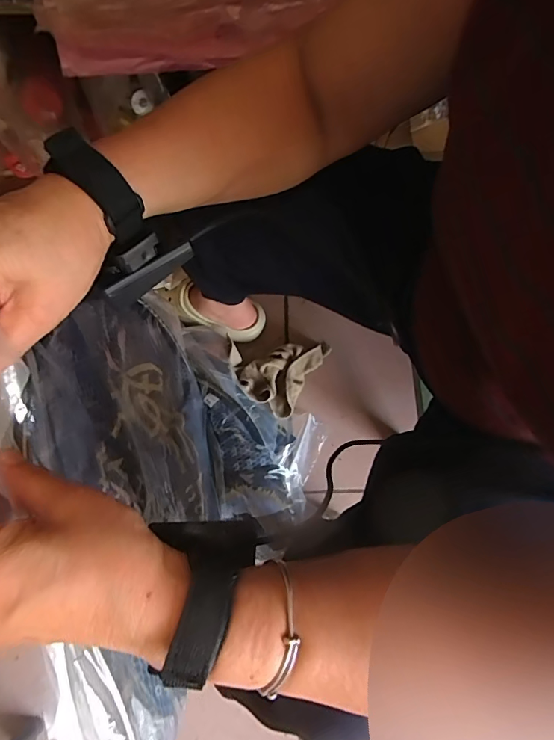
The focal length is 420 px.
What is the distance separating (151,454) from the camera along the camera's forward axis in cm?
51.0

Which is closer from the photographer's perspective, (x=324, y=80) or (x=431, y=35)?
(x=431, y=35)

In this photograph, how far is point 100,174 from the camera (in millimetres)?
238

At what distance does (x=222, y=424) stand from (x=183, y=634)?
1.627 feet

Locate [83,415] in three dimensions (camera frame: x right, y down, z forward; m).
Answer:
(-0.172, 0.040, 0.372)

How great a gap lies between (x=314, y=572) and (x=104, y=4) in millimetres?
580

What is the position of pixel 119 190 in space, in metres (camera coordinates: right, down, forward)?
(-0.092, -0.105, 0.245)

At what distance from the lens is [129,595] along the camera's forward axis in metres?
0.19

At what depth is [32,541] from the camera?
18.8 cm

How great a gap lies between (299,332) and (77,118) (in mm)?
543

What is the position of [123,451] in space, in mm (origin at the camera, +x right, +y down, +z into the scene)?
(-150, 80, 410)

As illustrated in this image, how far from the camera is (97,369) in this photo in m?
0.41

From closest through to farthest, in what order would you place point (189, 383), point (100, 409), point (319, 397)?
point (100, 409)
point (189, 383)
point (319, 397)

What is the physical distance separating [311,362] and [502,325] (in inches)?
21.28

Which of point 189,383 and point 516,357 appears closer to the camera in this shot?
point 516,357

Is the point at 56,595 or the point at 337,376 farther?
the point at 337,376

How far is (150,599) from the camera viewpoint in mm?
196

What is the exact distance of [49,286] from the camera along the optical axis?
22.7 cm

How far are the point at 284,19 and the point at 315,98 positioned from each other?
27.3cm

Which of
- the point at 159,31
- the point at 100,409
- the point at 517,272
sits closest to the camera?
the point at 517,272

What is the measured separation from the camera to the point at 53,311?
0.766 ft

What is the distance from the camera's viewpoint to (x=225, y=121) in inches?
10.91

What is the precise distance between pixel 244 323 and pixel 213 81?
1.685 ft
